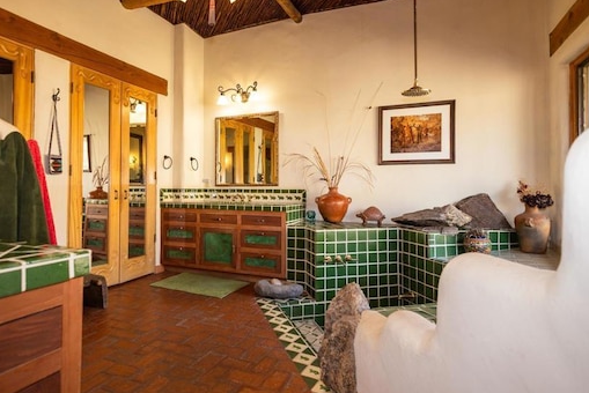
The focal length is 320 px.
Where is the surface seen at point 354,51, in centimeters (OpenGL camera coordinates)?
(74, 182, -403)

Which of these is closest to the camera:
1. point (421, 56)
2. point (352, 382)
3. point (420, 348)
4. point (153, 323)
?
point (420, 348)

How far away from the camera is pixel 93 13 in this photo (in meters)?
3.27

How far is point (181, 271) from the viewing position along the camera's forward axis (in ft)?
13.6

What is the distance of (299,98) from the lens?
4.27 metres

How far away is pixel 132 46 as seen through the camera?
12.3 ft

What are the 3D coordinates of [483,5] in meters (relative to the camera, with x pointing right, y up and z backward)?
(2.04, 2.09, -3.57)

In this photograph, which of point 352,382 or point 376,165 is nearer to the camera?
point 352,382

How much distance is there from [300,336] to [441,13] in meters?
3.75

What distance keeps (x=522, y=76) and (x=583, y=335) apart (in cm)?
370

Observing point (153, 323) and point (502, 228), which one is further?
point (502, 228)

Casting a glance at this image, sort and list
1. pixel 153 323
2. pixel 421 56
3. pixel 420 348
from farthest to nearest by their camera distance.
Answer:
pixel 421 56 → pixel 153 323 → pixel 420 348

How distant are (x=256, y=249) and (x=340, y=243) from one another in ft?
3.38

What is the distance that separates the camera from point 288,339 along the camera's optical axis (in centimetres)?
242

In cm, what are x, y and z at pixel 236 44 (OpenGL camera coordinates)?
(-85, 221, -458)

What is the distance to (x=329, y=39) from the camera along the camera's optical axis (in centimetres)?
415

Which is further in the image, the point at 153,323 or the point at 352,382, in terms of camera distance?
the point at 153,323

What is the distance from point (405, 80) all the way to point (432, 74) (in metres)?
0.28

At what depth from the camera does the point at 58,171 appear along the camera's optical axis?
2.89 meters

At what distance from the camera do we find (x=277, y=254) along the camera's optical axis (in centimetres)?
364

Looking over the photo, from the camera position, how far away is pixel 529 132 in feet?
11.3

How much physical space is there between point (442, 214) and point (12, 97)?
4.03 meters

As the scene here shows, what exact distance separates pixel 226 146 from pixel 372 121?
206 cm
